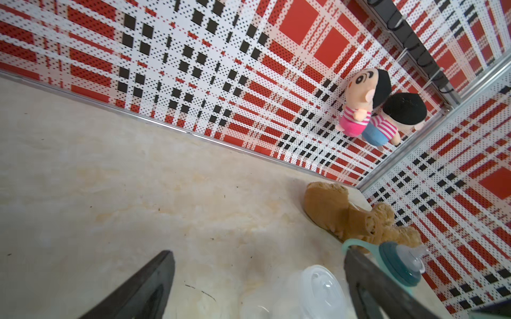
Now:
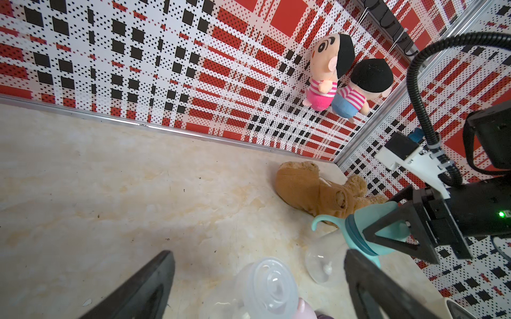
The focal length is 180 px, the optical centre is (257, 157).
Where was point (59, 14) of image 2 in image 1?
[146, 39]
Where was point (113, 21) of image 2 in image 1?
[185, 46]
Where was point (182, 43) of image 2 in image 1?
[235, 67]
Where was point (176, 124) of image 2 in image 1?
[216, 135]
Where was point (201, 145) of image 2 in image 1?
[237, 157]
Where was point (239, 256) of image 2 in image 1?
[272, 265]
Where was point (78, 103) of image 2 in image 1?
[142, 109]
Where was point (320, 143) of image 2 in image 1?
[345, 167]
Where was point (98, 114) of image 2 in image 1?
[155, 120]
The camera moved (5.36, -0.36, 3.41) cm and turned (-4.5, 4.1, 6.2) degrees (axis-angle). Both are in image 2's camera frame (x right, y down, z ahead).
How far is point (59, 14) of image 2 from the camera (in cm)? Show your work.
In image 1: (146, 39)
Lens distortion: small, but non-square pixels can throw off triangulation
Depth by eye ≈ 30.6 cm
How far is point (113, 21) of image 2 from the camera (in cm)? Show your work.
In image 1: (185, 46)
Lens distortion: small, but non-square pixels can throw off triangulation
Depth by eye ≈ 33.4 cm
